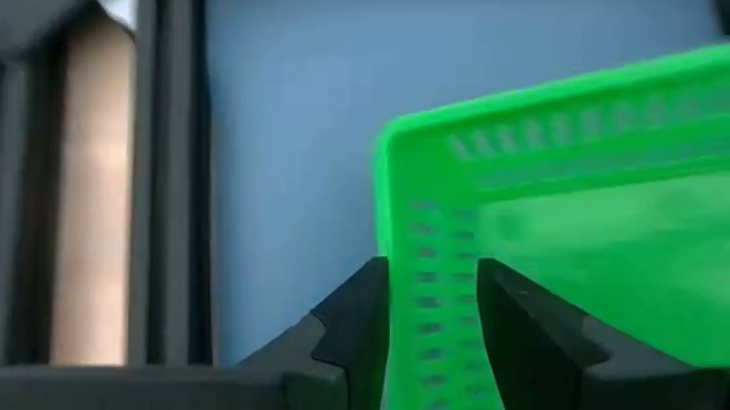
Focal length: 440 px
Along the approach direction, how far is the green basket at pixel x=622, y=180 past the fingertips, in centimeters? Number only. Answer: 3.5
does the gripper need to shift right to line up with the green basket
Write 1 for yes and 0 for no. Answer: 1
